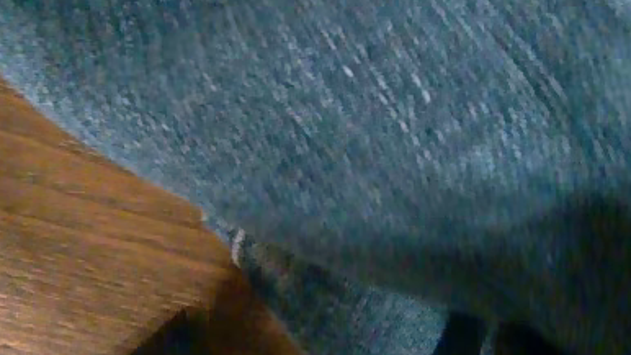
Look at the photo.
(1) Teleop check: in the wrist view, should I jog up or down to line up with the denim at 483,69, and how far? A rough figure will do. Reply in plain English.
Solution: Looks like 4 cm up.
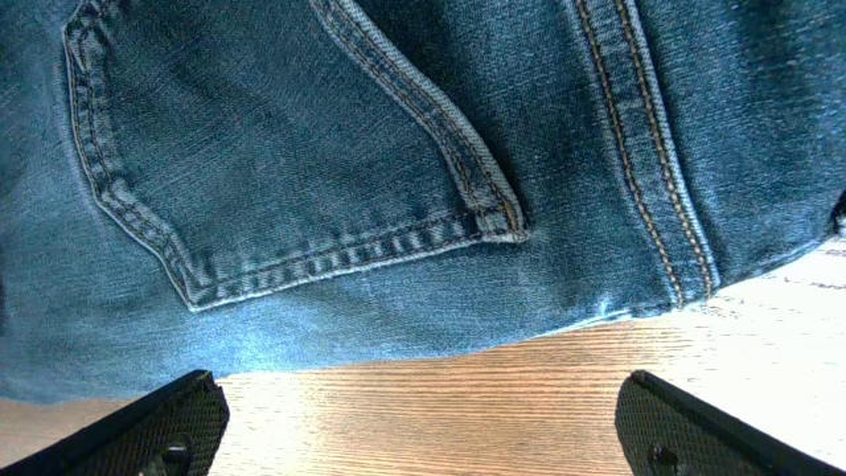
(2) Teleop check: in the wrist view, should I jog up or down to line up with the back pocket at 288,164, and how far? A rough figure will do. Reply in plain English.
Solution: Looks like 3 cm up.
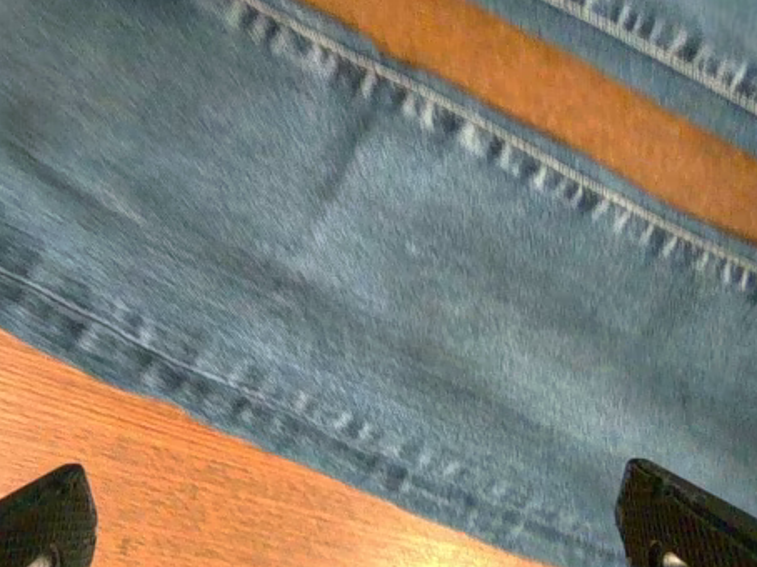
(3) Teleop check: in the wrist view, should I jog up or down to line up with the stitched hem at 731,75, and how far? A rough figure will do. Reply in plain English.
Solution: Looks like 6 cm up.
